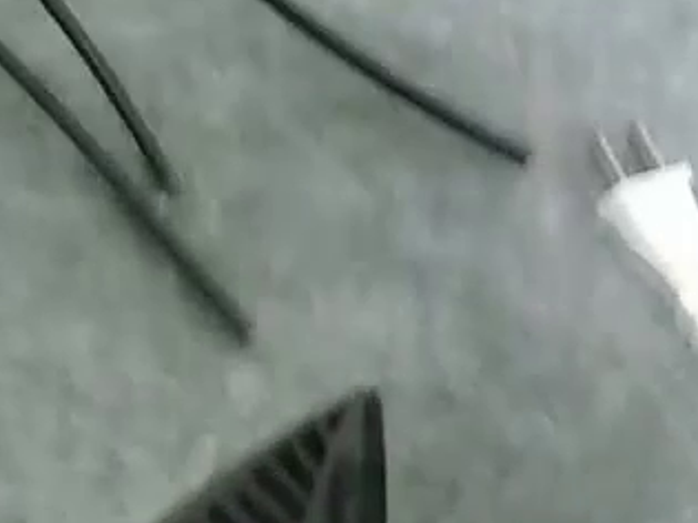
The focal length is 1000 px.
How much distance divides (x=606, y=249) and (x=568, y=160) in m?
0.03

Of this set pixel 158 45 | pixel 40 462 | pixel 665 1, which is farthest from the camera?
pixel 665 1

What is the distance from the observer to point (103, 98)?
0.707 feet

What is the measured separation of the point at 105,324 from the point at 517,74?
0.12 m

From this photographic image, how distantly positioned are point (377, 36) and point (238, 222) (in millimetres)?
65

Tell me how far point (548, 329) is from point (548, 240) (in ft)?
0.07

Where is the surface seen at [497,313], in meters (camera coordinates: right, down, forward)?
(0.032, 0.011, 0.213)

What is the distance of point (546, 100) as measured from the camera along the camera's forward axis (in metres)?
0.25

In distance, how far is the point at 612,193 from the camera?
0.23 m

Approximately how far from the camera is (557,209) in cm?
23.1

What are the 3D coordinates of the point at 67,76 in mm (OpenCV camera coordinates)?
(-58, -38, 216)

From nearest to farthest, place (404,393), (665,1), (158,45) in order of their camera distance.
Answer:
(404,393) → (158,45) → (665,1)

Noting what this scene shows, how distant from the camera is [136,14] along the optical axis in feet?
0.75

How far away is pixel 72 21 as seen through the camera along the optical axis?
0.21 metres

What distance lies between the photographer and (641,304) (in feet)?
0.73

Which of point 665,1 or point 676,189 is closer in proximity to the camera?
point 676,189

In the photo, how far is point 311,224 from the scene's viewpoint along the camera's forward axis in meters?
0.21

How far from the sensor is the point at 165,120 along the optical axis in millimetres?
217

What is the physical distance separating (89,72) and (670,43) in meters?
0.15

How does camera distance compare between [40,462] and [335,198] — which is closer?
[40,462]

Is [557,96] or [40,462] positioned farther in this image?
[557,96]

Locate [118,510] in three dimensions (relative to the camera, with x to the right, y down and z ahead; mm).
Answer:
(-39, 42, 176)

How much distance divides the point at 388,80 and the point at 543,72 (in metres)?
0.05
